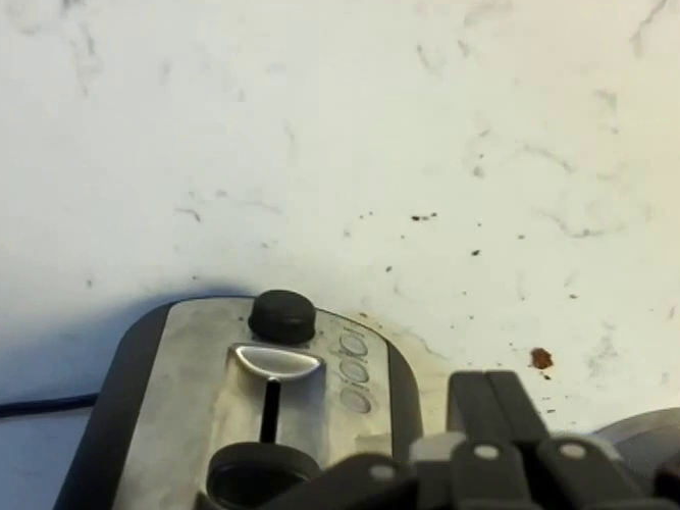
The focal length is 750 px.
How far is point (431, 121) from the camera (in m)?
0.322
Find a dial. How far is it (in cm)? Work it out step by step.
Pixel: (283, 317)
Endpoints: (251, 312), (314, 321)
Size in the image = √((314 − 251)² + (321 − 312)²) = 64 px
True size ≈ 2.7 cm
Depth = focal length × true size ÷ size in the image = 750 × 2.7 ÷ 64 = 31.6 cm
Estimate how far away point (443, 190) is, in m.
0.337
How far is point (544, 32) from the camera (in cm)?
30.5
